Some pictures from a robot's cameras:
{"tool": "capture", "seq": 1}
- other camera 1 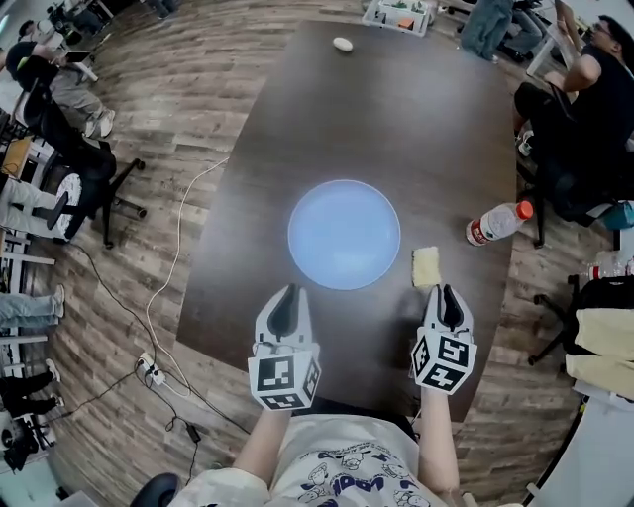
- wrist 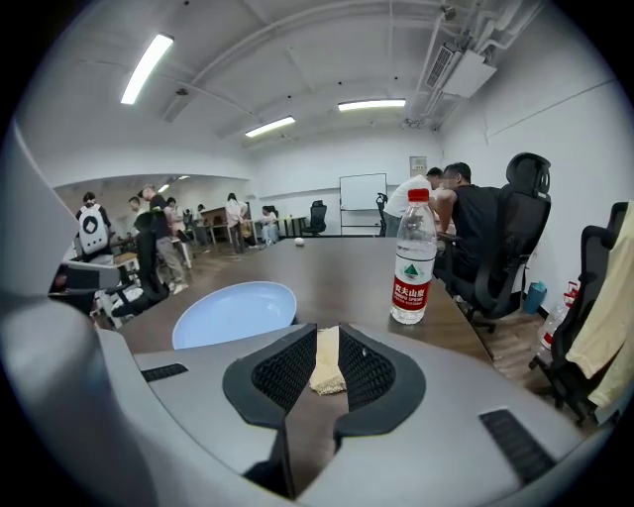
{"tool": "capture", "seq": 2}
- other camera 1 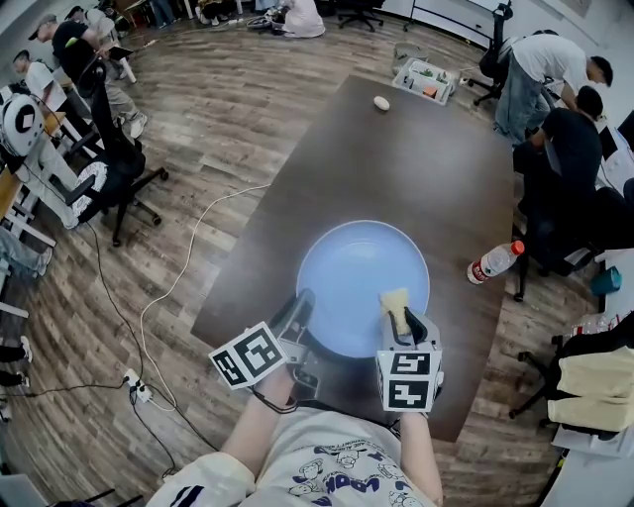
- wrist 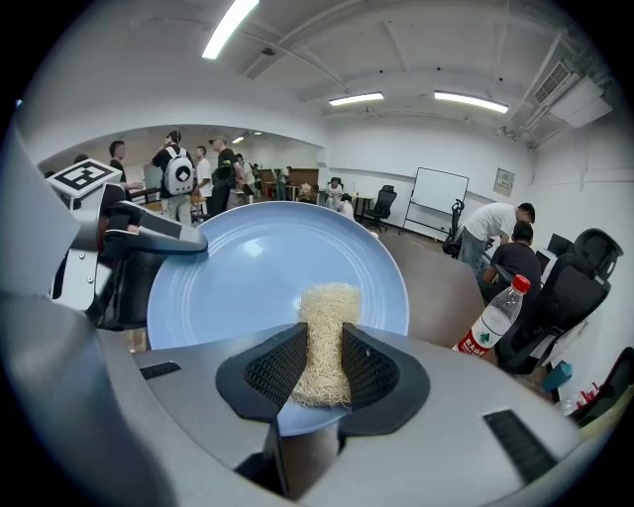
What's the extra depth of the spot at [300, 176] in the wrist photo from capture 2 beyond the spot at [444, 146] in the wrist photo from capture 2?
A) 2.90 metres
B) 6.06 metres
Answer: A)
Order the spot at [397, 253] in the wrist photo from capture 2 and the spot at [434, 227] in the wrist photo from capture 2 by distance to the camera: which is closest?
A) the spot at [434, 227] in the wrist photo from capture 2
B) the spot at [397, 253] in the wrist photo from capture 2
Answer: B)
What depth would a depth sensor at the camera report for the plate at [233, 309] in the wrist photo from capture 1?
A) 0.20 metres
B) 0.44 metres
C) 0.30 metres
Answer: C)
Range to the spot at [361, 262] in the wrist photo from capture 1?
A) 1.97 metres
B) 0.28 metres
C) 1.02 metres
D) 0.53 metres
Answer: D)
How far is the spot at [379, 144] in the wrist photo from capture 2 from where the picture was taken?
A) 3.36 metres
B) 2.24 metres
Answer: A)
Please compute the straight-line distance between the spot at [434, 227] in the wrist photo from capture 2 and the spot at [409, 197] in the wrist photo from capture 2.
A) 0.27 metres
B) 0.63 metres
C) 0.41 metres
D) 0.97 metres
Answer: D)
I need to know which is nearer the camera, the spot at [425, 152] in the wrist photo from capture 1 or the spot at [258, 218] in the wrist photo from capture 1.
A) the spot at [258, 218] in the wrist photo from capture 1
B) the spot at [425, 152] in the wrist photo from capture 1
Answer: B)
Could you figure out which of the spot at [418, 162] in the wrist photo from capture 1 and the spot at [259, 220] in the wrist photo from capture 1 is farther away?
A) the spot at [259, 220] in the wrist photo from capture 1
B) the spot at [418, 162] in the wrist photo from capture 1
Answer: A)
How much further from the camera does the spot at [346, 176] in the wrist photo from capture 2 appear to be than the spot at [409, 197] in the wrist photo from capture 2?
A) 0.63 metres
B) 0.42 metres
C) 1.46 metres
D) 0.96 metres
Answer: D)
